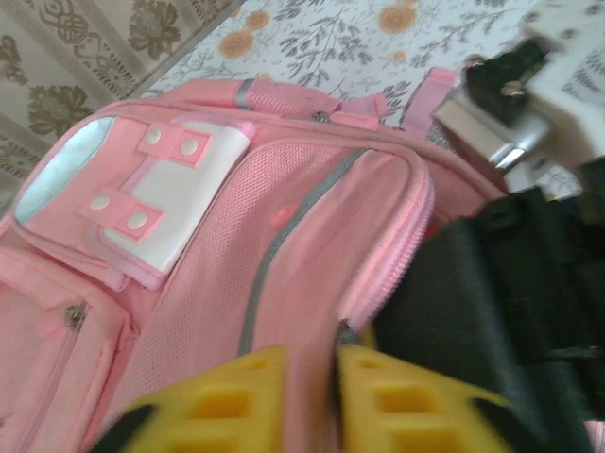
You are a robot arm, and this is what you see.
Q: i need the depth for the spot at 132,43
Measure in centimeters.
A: Around 40.9cm
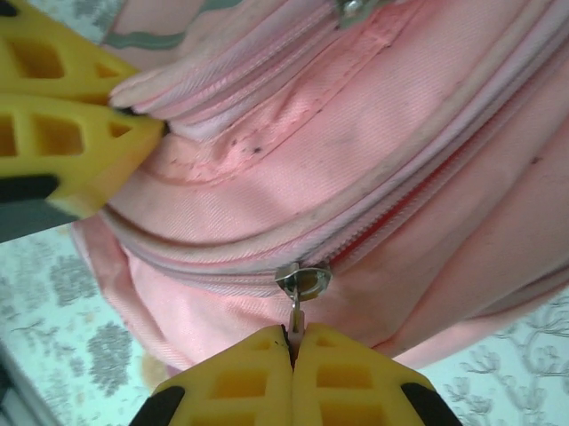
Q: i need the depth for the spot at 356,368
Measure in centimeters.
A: Around 7.0cm
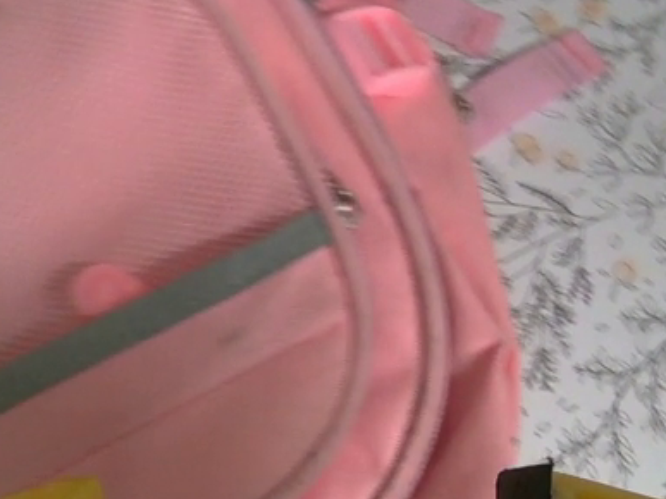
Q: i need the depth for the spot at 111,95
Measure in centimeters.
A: Around 16.6cm
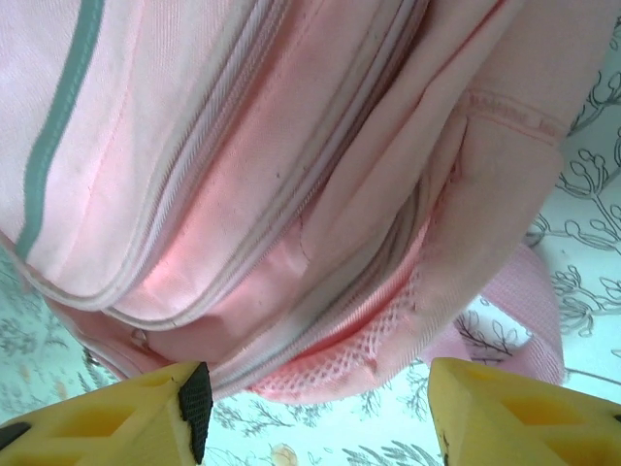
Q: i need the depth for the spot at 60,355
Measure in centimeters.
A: Around 31.1cm
